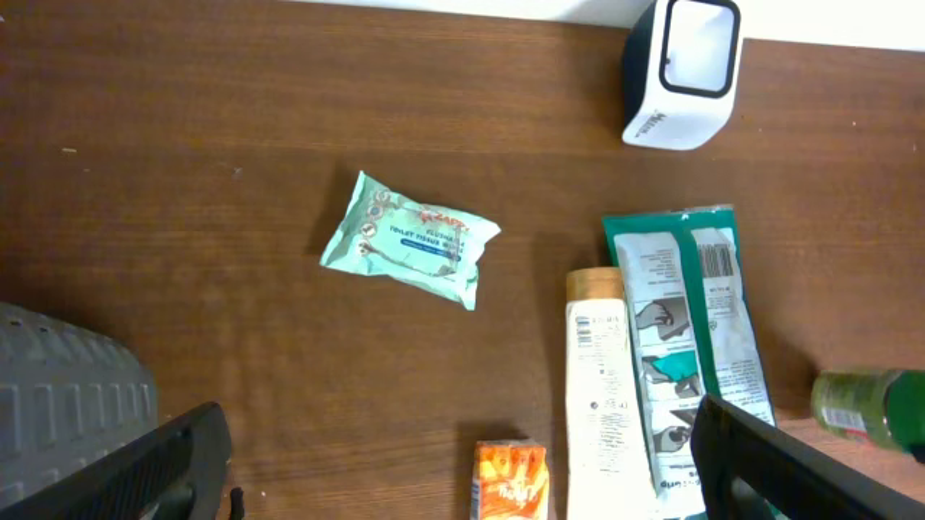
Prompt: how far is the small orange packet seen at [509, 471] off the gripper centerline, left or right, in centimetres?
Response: It comes to 3 centimetres to the right.

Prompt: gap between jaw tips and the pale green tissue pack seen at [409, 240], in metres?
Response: About 0.28 metres from the pale green tissue pack seen at [409, 240].

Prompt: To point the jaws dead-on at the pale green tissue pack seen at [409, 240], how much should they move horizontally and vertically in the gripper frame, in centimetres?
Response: The sideways and vertical offset from the gripper's axis to the pale green tissue pack seen at [409, 240] is 4 centimetres to the left and 8 centimetres down.

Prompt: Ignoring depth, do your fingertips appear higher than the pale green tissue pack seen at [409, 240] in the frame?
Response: No.

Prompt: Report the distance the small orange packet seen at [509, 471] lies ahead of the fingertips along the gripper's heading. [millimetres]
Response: Approximately 180 millimetres.

